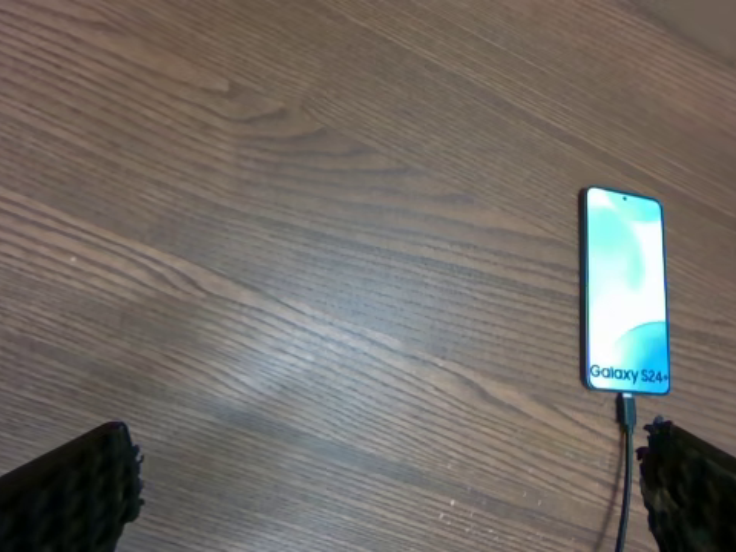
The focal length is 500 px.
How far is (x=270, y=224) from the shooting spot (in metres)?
0.320

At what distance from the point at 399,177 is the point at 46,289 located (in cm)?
22.7

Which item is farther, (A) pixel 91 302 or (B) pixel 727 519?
(A) pixel 91 302

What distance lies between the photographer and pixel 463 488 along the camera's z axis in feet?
1.056

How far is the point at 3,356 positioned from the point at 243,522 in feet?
0.517

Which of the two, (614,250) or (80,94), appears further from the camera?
(614,250)

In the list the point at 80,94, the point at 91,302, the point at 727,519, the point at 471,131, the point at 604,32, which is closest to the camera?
the point at 727,519

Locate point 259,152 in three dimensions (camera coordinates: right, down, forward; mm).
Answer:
(-71, -81, 327)

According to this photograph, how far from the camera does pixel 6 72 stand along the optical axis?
294mm

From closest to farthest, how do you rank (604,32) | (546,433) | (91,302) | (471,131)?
1. (91,302)
2. (546,433)
3. (471,131)
4. (604,32)

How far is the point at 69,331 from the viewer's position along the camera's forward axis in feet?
0.909

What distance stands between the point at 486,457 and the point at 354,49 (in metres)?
0.301

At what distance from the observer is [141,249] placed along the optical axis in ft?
0.970

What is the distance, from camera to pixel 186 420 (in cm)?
28.4

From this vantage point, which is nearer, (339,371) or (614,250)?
(339,371)

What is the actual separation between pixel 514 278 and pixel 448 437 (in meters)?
0.123

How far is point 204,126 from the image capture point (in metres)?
0.321

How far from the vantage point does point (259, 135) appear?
330 millimetres

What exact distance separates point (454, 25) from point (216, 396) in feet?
1.074

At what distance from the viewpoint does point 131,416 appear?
10.91 inches

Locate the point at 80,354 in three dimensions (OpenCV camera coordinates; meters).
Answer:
(-0.159, 0.044, 0.276)

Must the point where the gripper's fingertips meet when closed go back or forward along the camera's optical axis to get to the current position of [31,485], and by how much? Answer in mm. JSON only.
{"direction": "back", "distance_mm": 25}

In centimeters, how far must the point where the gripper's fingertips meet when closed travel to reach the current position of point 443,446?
24.6

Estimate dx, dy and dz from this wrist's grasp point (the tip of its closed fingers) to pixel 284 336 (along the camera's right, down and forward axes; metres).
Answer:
(-0.052, 0.003, 0.214)

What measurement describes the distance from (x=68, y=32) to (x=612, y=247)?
0.403 m

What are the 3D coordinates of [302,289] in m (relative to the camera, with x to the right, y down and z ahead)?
(-0.041, 0.008, 0.317)

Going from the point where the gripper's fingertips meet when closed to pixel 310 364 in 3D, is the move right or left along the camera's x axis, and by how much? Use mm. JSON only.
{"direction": "left", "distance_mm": 36}
